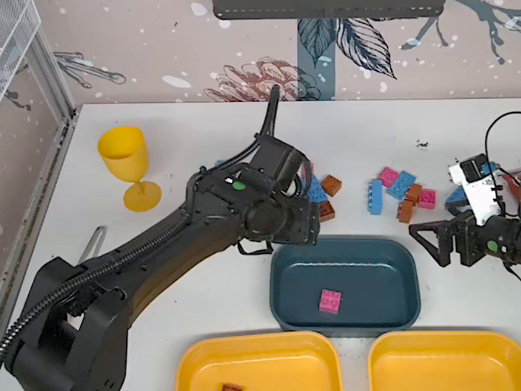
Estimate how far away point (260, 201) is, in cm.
64.4
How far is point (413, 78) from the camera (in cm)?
124.2
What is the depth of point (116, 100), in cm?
128.7
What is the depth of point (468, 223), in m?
0.736
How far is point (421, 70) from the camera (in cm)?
124.1
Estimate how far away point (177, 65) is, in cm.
121.2
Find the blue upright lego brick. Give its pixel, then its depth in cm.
(376, 195), 106.2 cm
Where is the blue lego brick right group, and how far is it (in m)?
(404, 180), 1.106 m
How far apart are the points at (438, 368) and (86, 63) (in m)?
0.956
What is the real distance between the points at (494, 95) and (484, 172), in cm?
61.1
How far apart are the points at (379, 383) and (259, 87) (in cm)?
70.4
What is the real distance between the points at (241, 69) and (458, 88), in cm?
51.8
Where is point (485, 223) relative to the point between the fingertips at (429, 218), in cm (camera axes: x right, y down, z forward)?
5.3, -0.4, -9.5
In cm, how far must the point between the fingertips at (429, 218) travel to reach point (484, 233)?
11.2
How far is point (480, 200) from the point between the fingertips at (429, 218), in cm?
11.3
